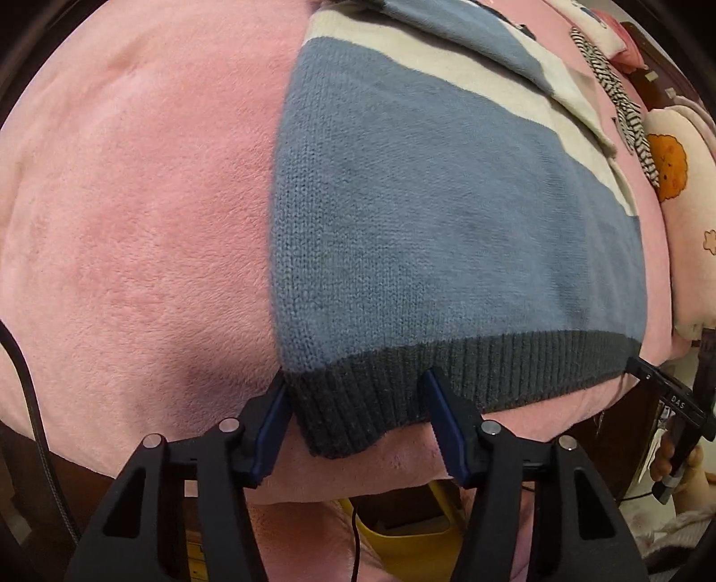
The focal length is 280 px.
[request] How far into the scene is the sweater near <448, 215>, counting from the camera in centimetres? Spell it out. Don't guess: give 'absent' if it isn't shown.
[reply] Twelve centimetres.
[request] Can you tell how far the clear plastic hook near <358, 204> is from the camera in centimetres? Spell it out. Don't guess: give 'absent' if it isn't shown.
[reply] absent
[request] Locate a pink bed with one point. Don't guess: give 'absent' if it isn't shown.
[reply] <134, 202>
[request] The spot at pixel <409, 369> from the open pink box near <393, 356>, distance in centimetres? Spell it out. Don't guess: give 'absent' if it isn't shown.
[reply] absent
